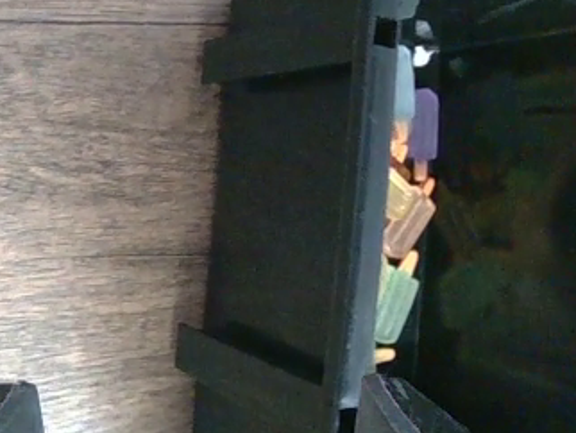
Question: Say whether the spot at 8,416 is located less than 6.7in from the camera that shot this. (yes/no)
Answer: Yes

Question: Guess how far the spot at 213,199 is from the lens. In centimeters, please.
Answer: Depth: 23.0cm.

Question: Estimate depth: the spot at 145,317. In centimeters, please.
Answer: 21.8cm, roughly.

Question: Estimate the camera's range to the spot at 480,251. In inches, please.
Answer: Somewhere near 10.7in.

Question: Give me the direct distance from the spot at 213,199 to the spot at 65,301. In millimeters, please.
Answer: About 58mm, straight-line.

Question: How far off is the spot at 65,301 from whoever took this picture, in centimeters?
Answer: The camera is 20.2cm from the spot at 65,301.

